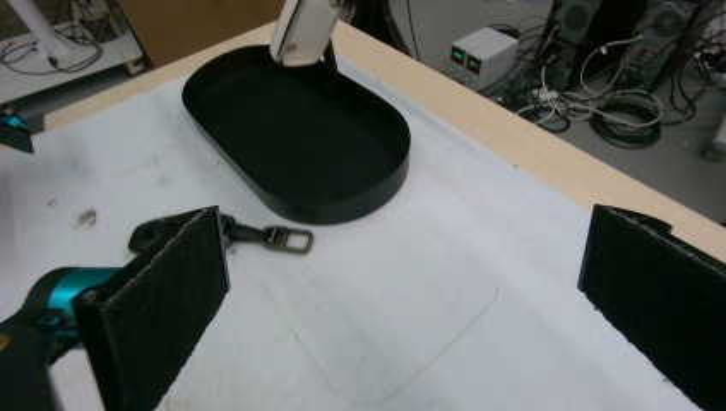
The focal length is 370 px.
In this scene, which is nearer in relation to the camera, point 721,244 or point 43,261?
point 721,244

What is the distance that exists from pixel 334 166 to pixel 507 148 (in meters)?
0.178

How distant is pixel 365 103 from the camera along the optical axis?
395mm

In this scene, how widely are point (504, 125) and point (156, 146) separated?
1.240 feet

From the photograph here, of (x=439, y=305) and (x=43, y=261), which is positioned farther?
(x=43, y=261)

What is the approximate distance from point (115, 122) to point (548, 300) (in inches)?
19.18

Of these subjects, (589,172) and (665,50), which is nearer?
(589,172)

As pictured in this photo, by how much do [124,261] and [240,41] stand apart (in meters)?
0.400

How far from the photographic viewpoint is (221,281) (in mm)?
91

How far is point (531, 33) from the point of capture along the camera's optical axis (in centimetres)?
172.0

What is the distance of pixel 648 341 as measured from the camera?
2.97 inches

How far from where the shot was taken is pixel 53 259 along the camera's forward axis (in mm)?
316

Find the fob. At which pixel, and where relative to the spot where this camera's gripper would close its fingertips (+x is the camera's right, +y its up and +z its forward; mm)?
[286, 237], offset (-70, -20, 190)

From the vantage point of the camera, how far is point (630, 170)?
1.145m

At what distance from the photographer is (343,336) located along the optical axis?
254mm

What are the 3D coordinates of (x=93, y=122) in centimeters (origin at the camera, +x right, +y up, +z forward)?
(-32.2, 9.9, 44.1)

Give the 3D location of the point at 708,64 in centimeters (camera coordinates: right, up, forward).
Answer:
(127.3, 51.9, 136.6)

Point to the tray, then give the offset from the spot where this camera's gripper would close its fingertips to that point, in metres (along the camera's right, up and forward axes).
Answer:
(377,194), offset (0.003, 0.015, 0.192)

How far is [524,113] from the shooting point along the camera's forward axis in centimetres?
131.8
